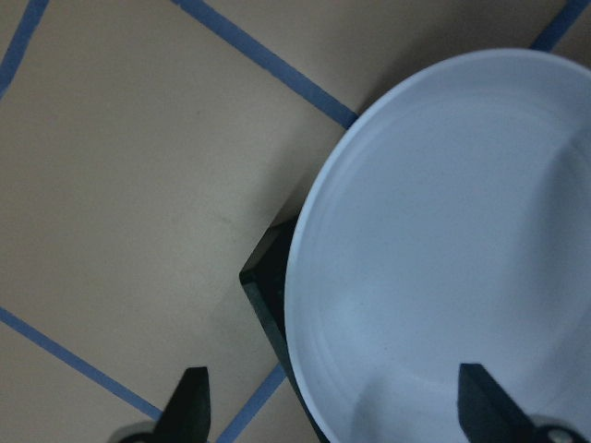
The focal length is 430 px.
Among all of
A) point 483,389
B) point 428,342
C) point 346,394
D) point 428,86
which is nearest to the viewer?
point 483,389

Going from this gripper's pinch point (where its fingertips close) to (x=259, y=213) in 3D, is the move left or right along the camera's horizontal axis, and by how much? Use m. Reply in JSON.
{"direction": "left", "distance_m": 0.035}

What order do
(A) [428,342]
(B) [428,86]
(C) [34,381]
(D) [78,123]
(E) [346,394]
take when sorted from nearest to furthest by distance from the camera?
1. (B) [428,86]
2. (E) [346,394]
3. (A) [428,342]
4. (D) [78,123]
5. (C) [34,381]

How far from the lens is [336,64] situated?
8.80 inches

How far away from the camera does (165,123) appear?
0.240 m

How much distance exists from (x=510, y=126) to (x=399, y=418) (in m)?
0.148

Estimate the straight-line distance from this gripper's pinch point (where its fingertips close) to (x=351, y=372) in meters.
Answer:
0.045

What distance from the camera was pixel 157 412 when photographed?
0.290 meters

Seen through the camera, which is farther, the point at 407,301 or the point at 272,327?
the point at 407,301

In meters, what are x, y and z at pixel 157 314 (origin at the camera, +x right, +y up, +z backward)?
(-0.089, -0.058, -0.271)

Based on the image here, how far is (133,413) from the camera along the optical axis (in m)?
0.292

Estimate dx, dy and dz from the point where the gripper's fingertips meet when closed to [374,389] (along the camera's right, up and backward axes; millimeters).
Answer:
(25, -23, -47)

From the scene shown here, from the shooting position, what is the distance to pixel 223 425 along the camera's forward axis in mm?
288

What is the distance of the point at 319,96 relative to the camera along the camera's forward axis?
22.9 cm

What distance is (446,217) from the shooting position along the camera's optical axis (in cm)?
20.7

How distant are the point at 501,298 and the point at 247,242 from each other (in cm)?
14.2

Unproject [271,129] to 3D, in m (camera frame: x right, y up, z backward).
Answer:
(-0.014, 0.052, -0.236)

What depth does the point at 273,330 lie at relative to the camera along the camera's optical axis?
0.580ft

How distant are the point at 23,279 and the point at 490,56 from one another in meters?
0.288

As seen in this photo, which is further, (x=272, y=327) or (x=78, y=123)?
(x=78, y=123)

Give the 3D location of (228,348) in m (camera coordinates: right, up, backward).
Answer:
(-0.044, -0.080, -0.273)

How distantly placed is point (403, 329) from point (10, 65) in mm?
258

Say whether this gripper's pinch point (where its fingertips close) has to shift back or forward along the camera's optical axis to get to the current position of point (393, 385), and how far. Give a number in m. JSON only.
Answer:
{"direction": "forward", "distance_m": 0.053}

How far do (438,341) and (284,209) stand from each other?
109 mm

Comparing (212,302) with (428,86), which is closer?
(428,86)

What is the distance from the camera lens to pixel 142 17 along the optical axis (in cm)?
22.6

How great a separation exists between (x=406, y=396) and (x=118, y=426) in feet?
0.667
